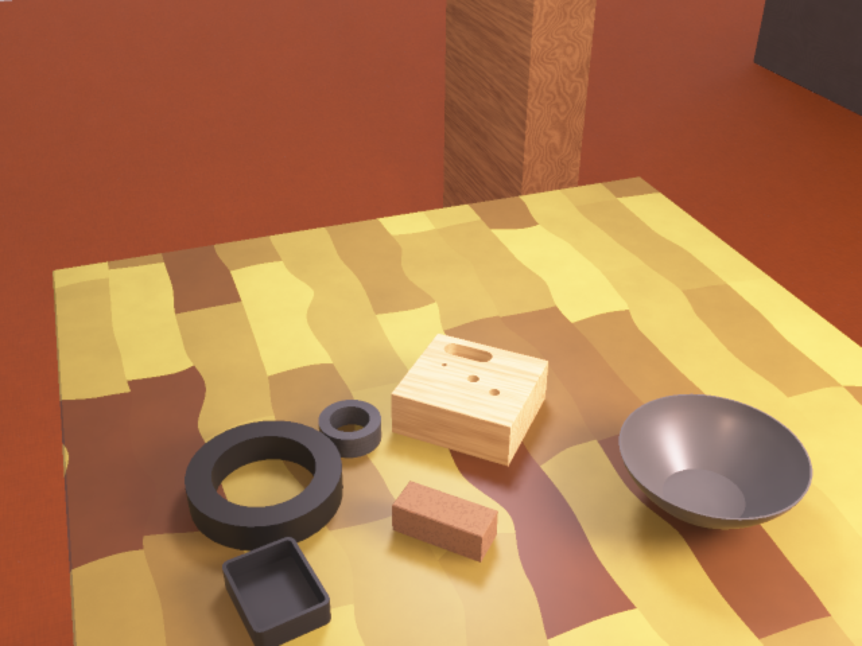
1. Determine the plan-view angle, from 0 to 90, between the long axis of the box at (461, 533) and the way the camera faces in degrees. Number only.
64
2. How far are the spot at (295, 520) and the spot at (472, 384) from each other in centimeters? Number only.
18.4
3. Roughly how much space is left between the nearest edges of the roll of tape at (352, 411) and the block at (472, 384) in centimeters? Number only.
0.9
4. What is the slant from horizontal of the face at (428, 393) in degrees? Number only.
0
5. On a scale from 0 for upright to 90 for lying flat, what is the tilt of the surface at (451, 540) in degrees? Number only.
0
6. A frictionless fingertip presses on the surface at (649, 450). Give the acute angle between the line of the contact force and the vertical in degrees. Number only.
46
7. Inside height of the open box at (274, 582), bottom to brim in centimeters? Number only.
1.6
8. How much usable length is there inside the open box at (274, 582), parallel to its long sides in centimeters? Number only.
6.0
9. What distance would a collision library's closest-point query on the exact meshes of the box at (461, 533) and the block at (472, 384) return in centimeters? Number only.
7.0
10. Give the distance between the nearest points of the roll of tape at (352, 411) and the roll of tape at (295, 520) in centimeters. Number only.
0.5
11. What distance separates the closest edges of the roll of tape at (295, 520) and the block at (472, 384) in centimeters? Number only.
5.9
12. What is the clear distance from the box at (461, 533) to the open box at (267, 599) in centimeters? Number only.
7.0
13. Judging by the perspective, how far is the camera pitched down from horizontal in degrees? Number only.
34
